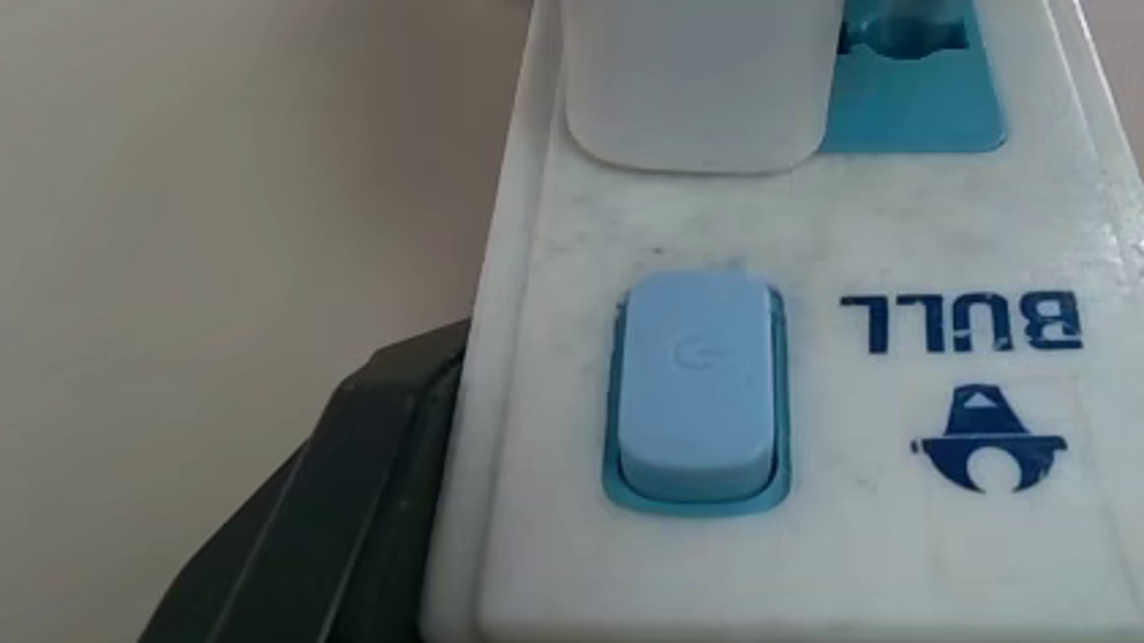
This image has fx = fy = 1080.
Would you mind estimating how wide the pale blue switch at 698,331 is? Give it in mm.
12 mm
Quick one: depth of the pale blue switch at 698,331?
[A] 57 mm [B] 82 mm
B
